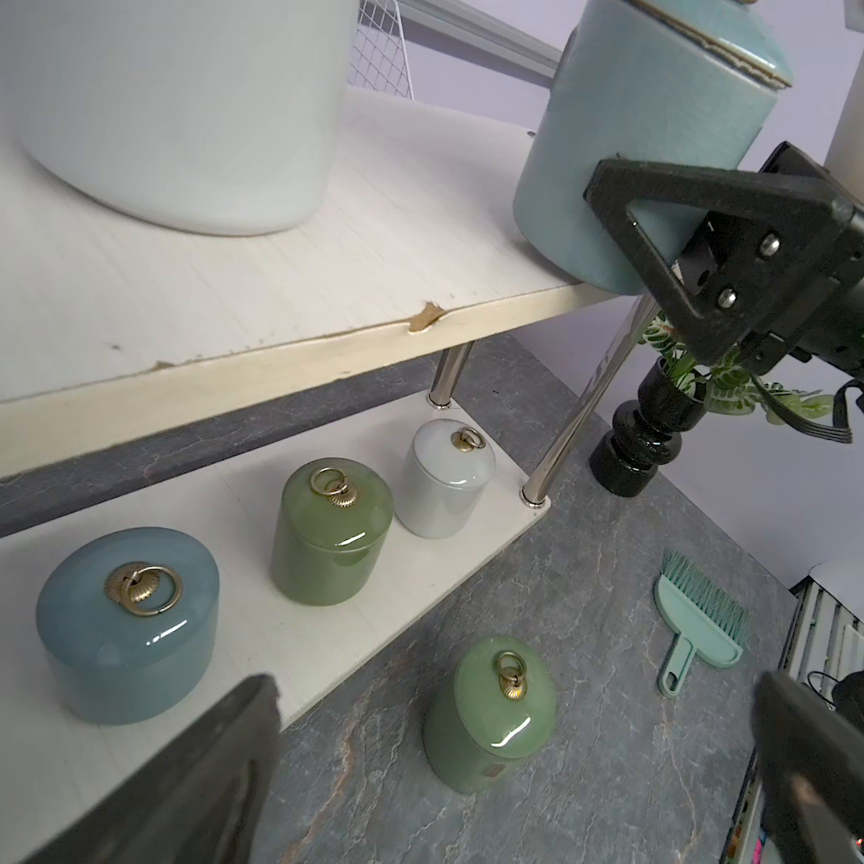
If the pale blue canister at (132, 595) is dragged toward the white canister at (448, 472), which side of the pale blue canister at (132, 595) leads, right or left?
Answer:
right
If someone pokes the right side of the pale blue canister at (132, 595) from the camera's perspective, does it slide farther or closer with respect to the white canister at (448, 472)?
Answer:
farther
